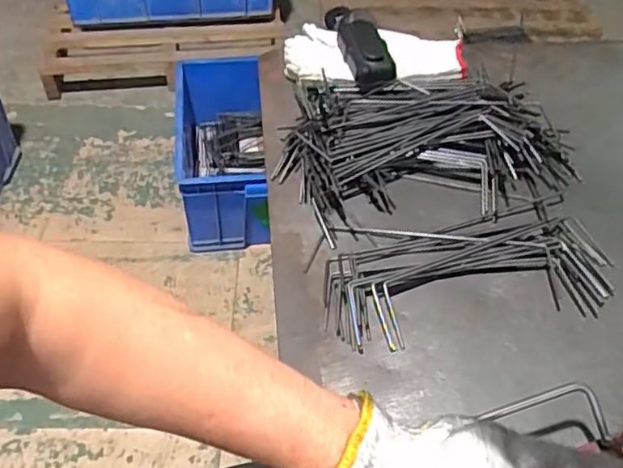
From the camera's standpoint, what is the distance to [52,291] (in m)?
0.278

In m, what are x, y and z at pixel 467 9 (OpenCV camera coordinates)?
(0.510, -0.736, 2.020)

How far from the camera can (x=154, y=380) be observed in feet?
0.964

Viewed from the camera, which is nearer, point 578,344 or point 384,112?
point 578,344

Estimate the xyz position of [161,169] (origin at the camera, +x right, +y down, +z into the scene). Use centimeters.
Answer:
(-41.8, -17.9, 171.8)

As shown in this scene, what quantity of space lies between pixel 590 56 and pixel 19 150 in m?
1.543

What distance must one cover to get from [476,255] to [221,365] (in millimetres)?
296

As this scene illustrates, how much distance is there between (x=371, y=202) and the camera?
595mm

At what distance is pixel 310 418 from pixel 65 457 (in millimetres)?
1000

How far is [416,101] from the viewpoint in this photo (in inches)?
26.23

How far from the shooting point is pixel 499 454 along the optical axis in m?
0.336

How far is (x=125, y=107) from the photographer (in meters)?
1.961

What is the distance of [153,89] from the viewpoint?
200.4cm

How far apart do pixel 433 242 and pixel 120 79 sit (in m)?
1.729

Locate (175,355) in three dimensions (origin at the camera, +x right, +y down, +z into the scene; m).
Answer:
(-0.066, 0.058, 0.297)

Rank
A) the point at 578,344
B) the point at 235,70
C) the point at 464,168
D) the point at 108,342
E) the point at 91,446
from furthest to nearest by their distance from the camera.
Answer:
the point at 235,70, the point at 91,446, the point at 464,168, the point at 578,344, the point at 108,342

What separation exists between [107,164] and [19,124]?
34.8cm

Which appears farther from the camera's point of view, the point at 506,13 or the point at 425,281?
the point at 506,13

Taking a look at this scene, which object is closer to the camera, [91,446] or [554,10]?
[91,446]

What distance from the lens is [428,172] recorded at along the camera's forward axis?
24.02 inches

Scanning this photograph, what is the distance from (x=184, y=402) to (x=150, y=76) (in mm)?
1849

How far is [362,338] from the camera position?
19.13 inches

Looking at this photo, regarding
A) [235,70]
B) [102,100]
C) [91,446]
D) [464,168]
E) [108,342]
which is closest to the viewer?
[108,342]
